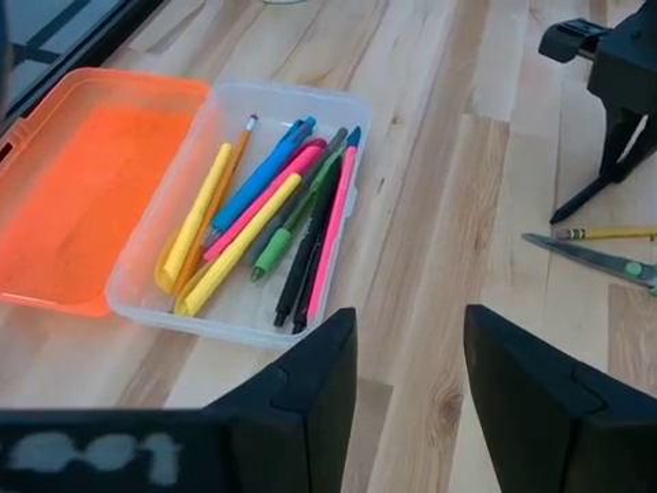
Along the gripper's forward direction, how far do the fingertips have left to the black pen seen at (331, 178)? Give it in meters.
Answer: 0.246
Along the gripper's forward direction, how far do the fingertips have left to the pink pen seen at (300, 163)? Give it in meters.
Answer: 0.255
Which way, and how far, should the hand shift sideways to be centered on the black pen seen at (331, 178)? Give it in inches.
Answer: left: 1.8
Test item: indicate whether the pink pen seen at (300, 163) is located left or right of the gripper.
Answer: left
